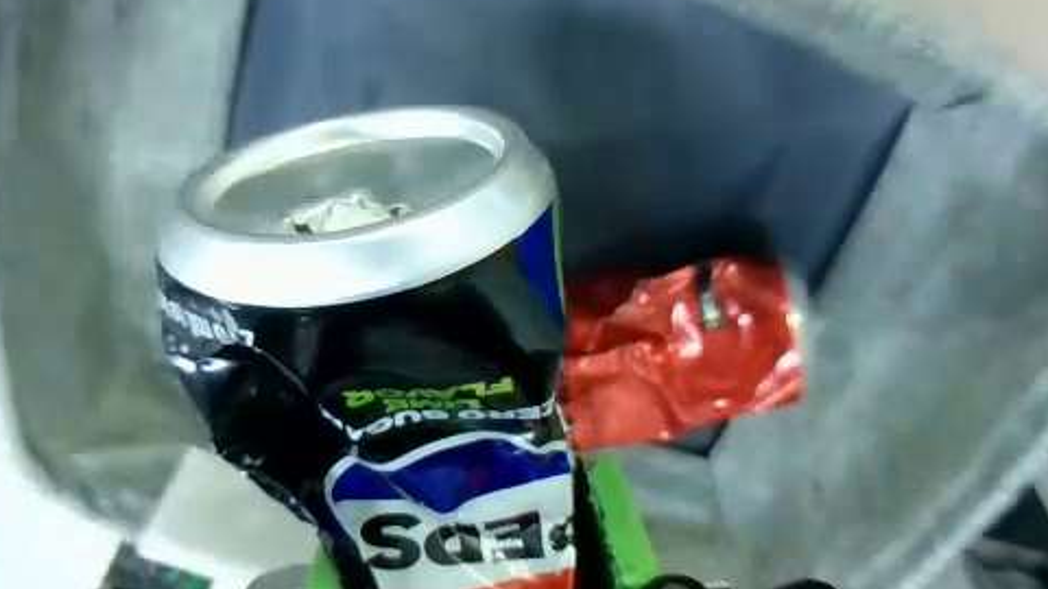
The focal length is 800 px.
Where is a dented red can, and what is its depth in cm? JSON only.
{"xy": [677, 352], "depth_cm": 22.8}
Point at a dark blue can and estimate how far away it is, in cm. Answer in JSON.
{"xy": [394, 424], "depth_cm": 9.8}
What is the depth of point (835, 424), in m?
0.27
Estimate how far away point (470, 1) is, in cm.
21.5
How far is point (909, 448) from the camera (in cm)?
22.9
